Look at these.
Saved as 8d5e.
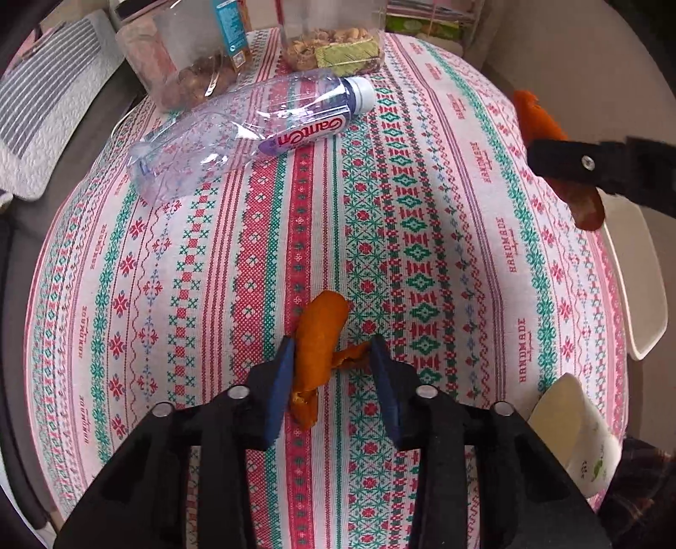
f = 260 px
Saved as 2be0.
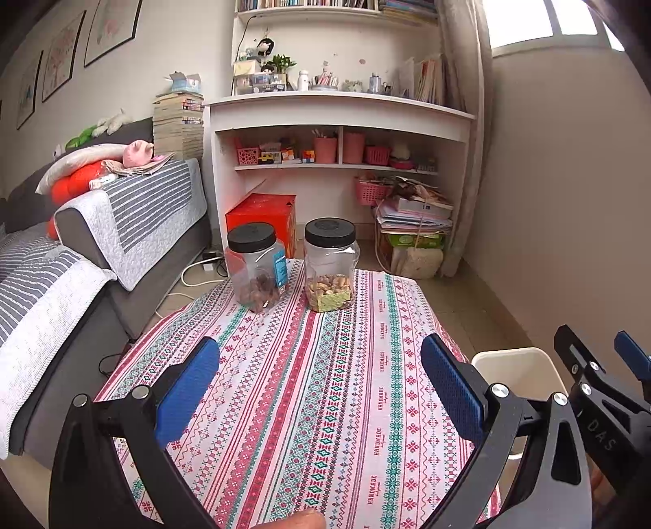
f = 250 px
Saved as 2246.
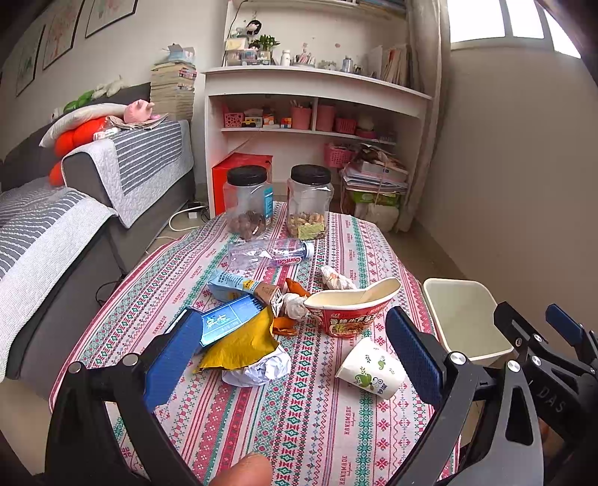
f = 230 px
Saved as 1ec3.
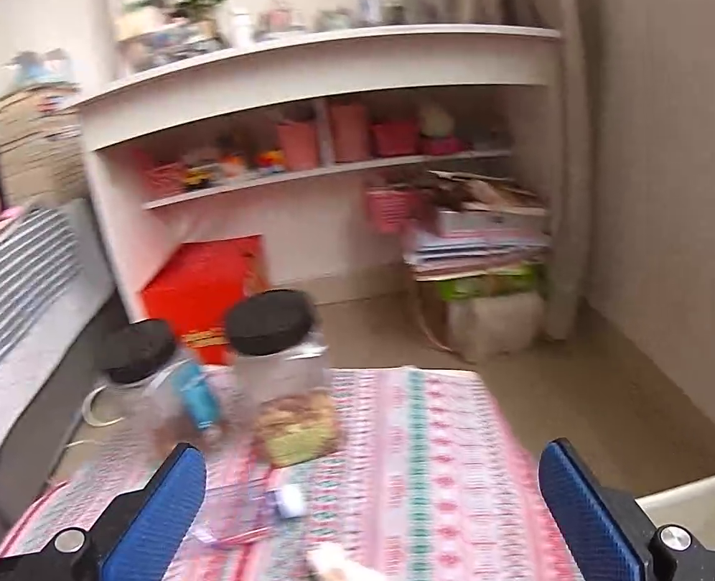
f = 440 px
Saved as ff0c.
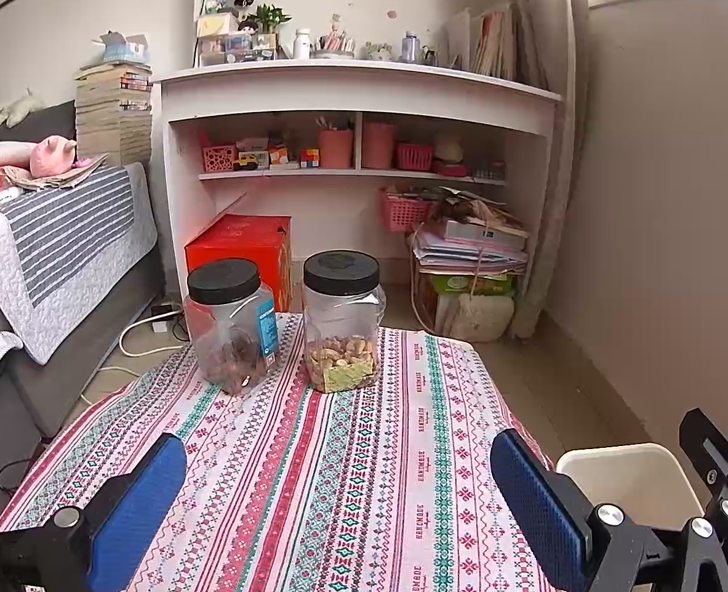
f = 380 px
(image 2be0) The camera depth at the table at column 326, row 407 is 0.327 m.
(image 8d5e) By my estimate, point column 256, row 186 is 0.164 m from the camera.
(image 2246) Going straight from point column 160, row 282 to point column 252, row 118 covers 1.016 m.
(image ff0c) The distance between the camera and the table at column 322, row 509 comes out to 0.338 m.
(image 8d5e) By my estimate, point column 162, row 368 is 0.126 m from the camera.
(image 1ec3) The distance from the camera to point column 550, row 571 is 0.294 m.
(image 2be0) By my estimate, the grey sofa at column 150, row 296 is 0.782 m from the camera.
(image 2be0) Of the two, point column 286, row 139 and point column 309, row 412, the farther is point column 286, row 139.
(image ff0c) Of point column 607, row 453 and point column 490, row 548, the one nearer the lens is point column 490, row 548.
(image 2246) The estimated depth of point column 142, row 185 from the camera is 0.750 m.
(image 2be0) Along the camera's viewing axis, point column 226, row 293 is 0.569 m out.
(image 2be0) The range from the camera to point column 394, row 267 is 1.101 m.
